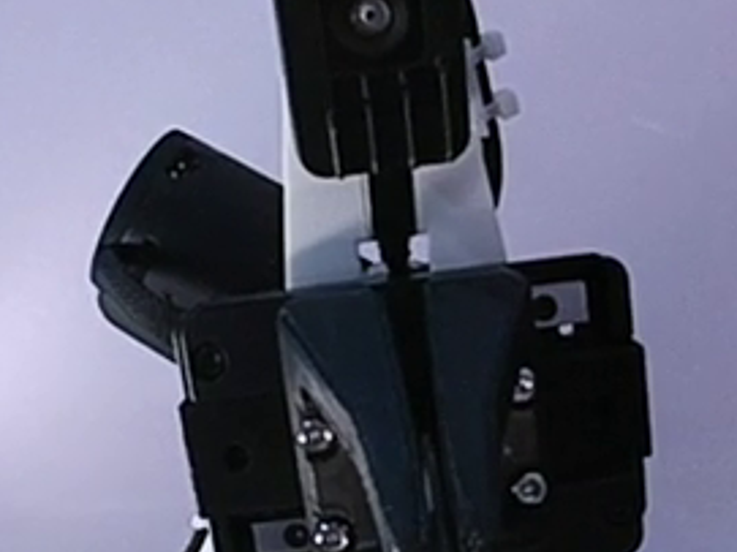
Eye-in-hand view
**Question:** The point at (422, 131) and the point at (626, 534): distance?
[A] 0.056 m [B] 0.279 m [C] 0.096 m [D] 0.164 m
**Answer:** C

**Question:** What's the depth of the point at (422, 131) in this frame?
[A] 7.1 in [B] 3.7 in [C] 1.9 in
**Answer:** A

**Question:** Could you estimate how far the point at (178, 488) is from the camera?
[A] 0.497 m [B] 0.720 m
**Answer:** B

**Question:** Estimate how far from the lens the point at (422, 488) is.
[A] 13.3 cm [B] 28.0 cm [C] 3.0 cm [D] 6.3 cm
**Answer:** A

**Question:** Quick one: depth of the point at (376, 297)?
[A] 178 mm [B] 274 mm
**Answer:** A

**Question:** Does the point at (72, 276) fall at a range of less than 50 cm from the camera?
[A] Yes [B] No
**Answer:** B

